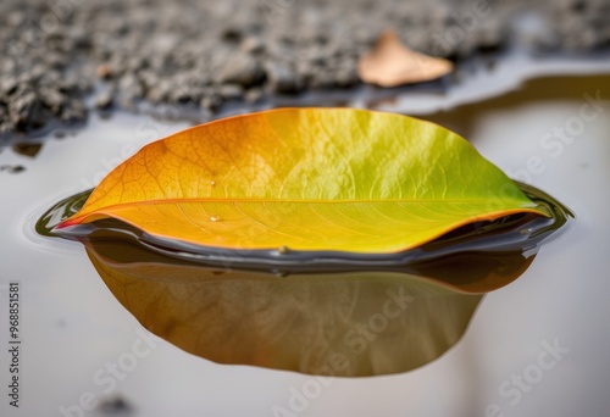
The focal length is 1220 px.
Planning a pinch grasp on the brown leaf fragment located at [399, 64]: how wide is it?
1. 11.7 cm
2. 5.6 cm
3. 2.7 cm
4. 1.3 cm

4

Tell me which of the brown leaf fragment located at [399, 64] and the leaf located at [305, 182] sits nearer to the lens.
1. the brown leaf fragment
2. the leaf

2

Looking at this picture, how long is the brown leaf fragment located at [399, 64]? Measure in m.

0.023 m

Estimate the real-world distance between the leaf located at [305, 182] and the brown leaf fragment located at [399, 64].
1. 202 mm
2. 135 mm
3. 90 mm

3

